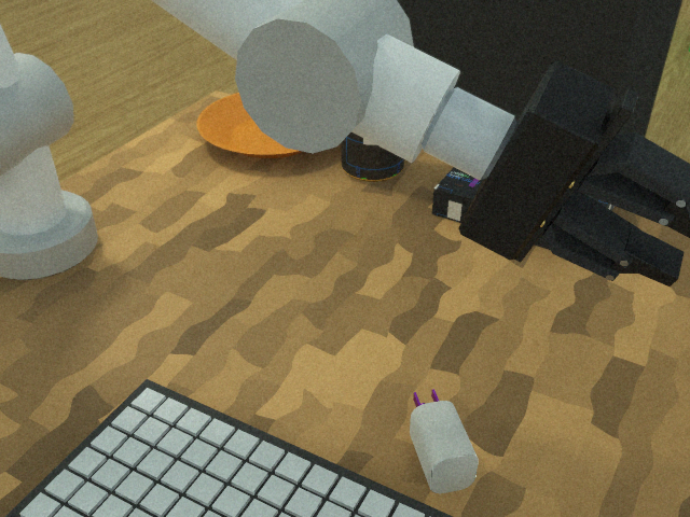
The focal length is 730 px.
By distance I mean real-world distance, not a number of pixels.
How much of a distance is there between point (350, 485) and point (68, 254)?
1.091ft

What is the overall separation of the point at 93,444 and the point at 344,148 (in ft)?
1.297

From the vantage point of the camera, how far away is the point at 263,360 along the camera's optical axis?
1.769 feet

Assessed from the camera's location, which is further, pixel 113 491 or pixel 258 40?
pixel 113 491

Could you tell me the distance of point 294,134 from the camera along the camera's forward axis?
405 millimetres

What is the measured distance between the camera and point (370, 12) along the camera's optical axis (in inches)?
15.63

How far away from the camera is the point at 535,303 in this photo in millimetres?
591

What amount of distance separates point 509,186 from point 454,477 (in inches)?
7.05

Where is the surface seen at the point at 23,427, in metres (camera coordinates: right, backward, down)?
(-0.218, -0.489, 0.114)

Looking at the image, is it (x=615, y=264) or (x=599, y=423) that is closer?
(x=615, y=264)

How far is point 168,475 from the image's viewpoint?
43.7 centimetres

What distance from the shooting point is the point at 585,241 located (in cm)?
40.9

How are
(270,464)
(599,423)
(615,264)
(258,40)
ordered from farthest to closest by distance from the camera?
(599,423)
(270,464)
(615,264)
(258,40)

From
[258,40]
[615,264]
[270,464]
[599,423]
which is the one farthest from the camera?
[599,423]

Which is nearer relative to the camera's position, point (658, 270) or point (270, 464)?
point (658, 270)

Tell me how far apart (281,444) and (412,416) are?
8.5cm

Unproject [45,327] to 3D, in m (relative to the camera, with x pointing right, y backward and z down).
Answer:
(-0.235, -0.568, 0.055)

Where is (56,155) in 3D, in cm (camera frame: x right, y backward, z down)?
(-107.4, -268.9, -38.4)

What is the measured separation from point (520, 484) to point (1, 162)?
0.433m

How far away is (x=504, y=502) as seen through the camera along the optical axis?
44.2 cm

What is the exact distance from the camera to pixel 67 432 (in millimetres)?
485

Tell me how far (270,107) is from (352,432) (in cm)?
22.2

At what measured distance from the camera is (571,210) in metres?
0.410
